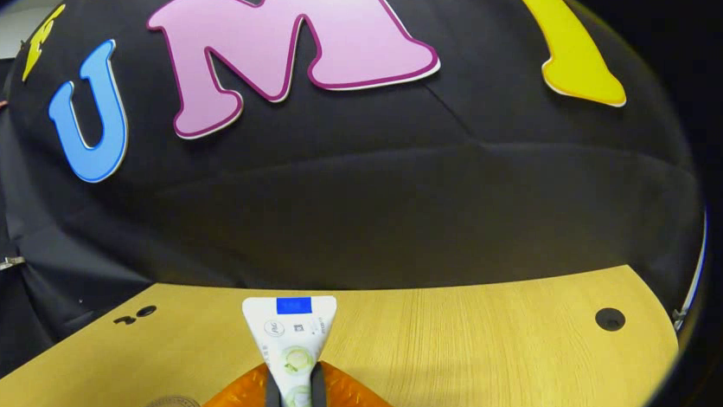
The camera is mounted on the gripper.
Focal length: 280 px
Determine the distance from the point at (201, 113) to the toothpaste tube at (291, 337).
about 347 millimetres
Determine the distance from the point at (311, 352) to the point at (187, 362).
about 323 millimetres
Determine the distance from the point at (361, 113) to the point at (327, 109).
about 41 millimetres
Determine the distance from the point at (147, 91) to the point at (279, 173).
about 269 millimetres
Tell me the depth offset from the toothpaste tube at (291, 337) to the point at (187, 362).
about 162 millimetres
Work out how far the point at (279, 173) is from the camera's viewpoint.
about 361 millimetres
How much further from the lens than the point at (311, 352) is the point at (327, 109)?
about 209 millimetres
